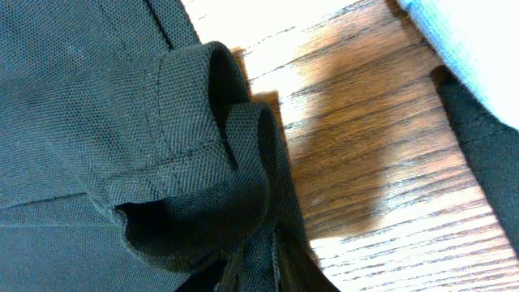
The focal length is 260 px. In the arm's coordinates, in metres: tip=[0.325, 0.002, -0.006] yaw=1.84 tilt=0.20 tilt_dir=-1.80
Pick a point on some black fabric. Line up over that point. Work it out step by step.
Black fabric: at (487, 138)
Where the gripper would land: (256, 241)
Error right in the image ≈ 0.064 m
Error up in the image ≈ 0.044 m
Image right, in the arm's axes = (cos(yaw), sin(yaw)) = (cos(1.84), sin(1.84)) = (-0.266, 0.964)
Image up, in the arm's axes = (-sin(yaw), cos(yaw)) = (-0.964, -0.266)
Move = error right × image right + error up × image up = 0.064 × (-0.266, 0.964) + 0.044 × (-0.964, -0.266) = (-0.059, 0.050) m
Target = tip + move = (0.325, 0.002) + (-0.059, 0.050) = (0.266, 0.052) m
Distance to move = √((-0.059)² + 0.050²) = 0.077 m
Lined up before the move (within 0.02 m)? 0.077 ≥ 0.02, so no
